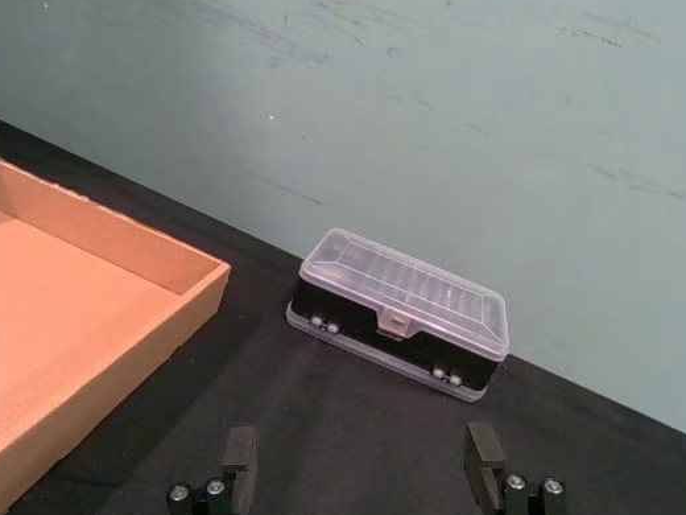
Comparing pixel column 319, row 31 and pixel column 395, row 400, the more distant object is pixel column 319, row 31.
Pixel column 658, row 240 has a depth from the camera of 62.9cm.
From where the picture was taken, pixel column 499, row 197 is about 66.9cm away.
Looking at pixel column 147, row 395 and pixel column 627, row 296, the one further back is pixel column 627, row 296.
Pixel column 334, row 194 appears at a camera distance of 73.6cm.
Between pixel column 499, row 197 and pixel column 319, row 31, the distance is 31.3cm.
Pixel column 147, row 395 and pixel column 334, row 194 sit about 49.4cm from each other.
